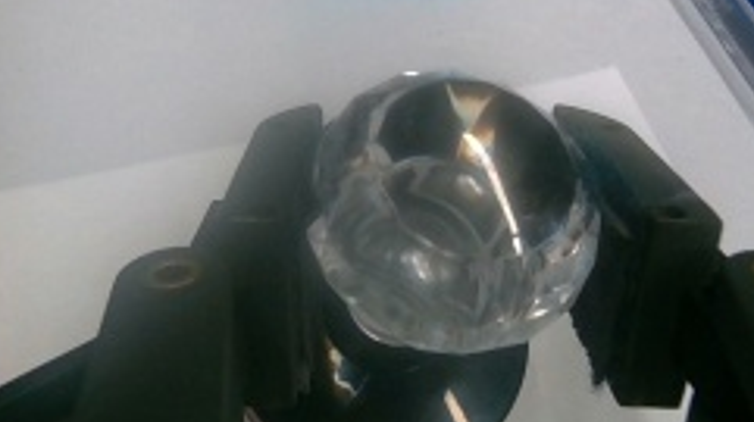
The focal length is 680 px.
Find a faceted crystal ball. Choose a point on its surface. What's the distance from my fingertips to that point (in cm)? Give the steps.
Where the fingertips would meet: at (434, 186), depth ≈ 11.2 cm
Faceted crystal ball: at (423, 220), depth ≈ 8.1 cm
Ahead = object depth - fingertip depth = 8.1 - 11.2 = -3.1 cm
Right of the fingertips ≈ -0.4 cm
Down from the fingertips ≈ 0.2 cm
Total distance = √(ahead² + right² + down²) = √((-3.1)² + (-0.4)² + 0.2²) = 3.1 cm
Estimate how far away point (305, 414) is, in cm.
9.7
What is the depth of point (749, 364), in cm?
6.2
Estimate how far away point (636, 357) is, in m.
0.080
